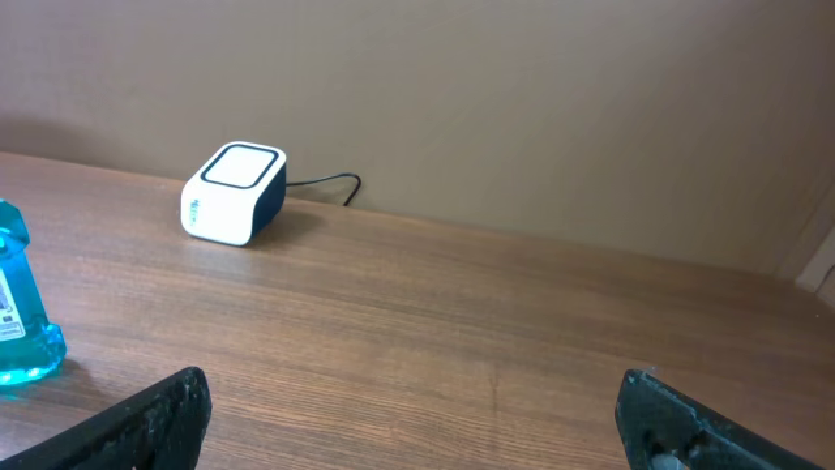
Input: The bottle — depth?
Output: 11.2 inches
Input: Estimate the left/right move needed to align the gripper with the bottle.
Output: left: 10.2 inches
